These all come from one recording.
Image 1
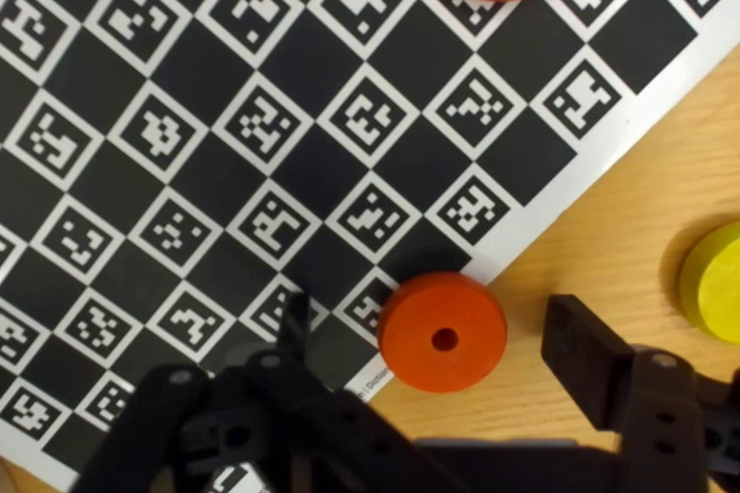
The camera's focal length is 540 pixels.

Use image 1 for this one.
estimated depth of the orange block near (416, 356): 6.2 inches
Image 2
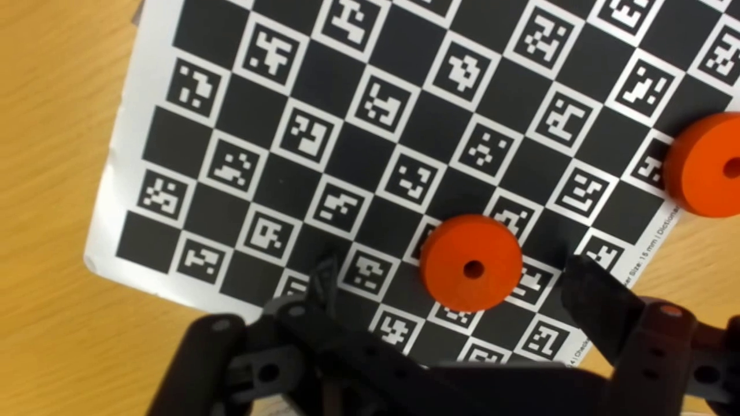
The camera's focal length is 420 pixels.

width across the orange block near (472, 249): 1.4 inches
